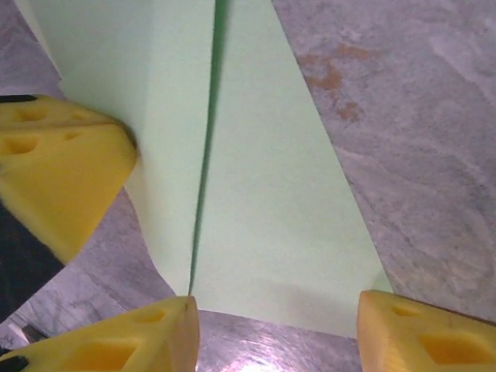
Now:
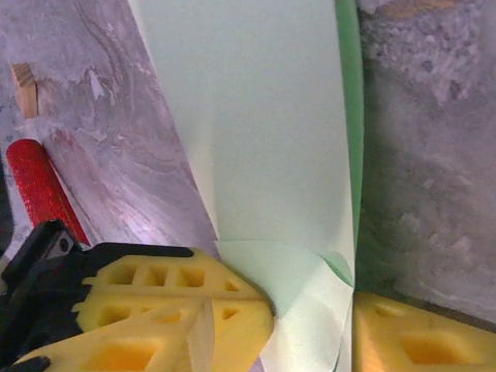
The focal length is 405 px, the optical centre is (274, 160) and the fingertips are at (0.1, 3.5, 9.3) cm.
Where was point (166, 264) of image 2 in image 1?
out of view
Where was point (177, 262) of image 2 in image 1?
[12, 106]
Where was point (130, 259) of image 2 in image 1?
out of view
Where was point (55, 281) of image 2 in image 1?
out of view
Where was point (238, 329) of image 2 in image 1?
[82, 146]
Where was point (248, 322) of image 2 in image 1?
[96, 141]
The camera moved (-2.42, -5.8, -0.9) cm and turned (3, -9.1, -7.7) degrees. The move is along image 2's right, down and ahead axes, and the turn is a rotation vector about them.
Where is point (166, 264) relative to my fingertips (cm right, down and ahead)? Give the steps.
In image 1: out of view, so can't triangulate
Estimated depth ≈ 15.2 cm
Right of the camera = (x - centre x) · depth / focal length = (166 - 274) · 15.2 / 405 = -4.1 cm
Down from the camera = (y - centre y) · depth / focal length = (264 - 160) · 15.2 / 405 = 3.9 cm
Offset = (right, down, depth) - fingertips = (-4.1, 3.9, 15.2) - (0.1, 3.5, 9.3) = (-4.2, 0.4, 5.9) cm
Between the fingers? no
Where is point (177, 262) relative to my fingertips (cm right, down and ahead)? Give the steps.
In image 1: (12, 106)
Lens distortion: small
Without the rotation = (12, 106) rotated by (-3, 9.1, 7.7) degrees = (104, 103)
Shift in y = 103 - 262 = -159 px
Pixels from centre = 103 - 160 = -57 px
Depth = (focal length · move down - pixels from centre · move ahead) / shift = (405 · (-5.8) - (-57) · (-0.9)) / (-159) = (-2349 - 51.3) / (-159) = -2400.3 / (-159) = 15.1 cm
Right of the camera = (x - centre x) · depth / focal length = (177 - 274) · 15.1 / 405 = -3.6 cm
Down from the camera = (y - centre y) · depth / focal length = (262 - 160) · 15.1 / 405 = 3.8 cm
Offset = (right, down, depth) - fingertips = (-3.6, 3.8, 15.1) - (0.1, 3.5, 9.3) = (-3.7, 0.3, 5.8) cm
Between the fingers? no
